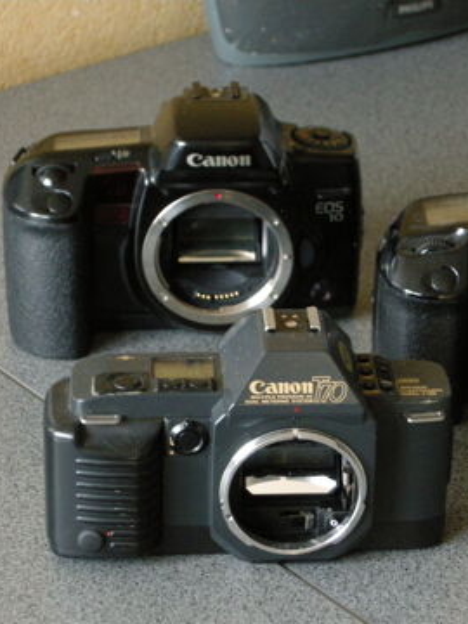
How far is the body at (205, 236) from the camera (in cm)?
107.5
